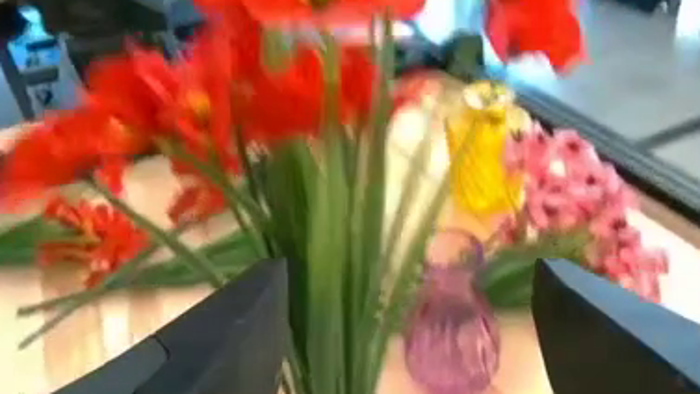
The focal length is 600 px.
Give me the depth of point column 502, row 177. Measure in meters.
Depth: 0.500 m.
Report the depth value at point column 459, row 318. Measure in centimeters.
I'd say 35.3 cm.
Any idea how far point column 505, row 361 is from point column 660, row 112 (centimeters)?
Just about 233.8 cm.
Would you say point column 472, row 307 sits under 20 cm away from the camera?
No
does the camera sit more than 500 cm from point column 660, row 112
No
